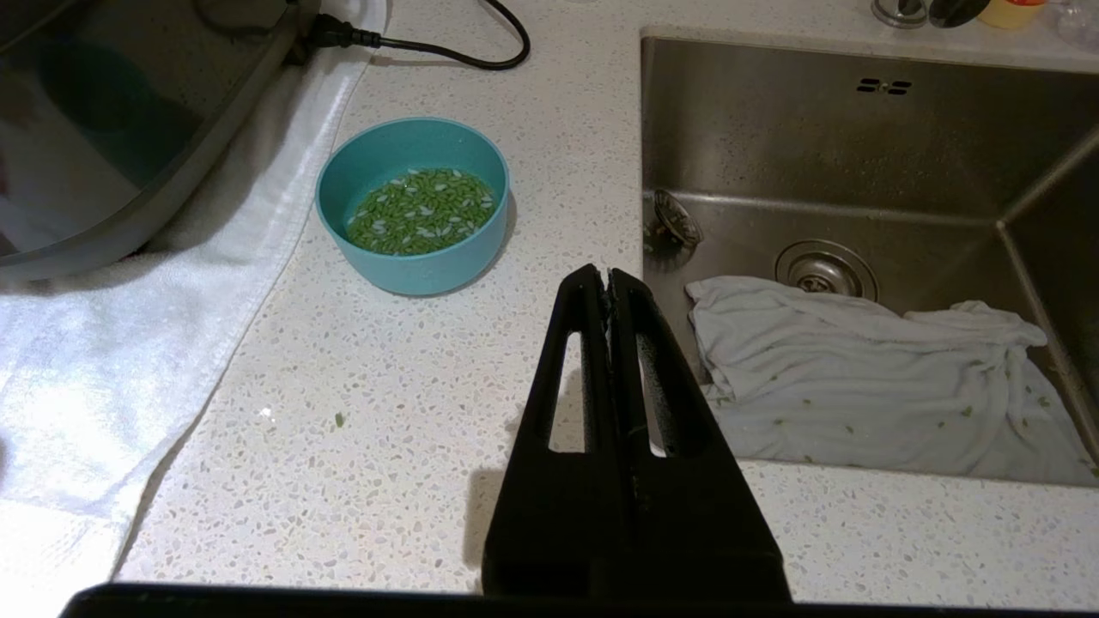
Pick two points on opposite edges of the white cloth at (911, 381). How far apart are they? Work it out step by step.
Real size ≈ 36.6 cm
Opposite edges: (703, 364), (1057, 393)
Size in the image = √((1057 − 703)² + (393 − 364)²) = 355 px
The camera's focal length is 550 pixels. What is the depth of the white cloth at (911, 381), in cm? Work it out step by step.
Distance = focal length × real size ÷ size in the image = 550 × 36.6 ÷ 355 = 56.7 cm
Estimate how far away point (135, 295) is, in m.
0.338
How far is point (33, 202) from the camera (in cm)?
25.2
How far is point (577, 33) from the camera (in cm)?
48.0
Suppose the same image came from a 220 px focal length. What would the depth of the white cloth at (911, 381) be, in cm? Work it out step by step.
Distance = focal length × real size ÷ size in the image = 220 × 36.6 ÷ 355 = 22.7 cm
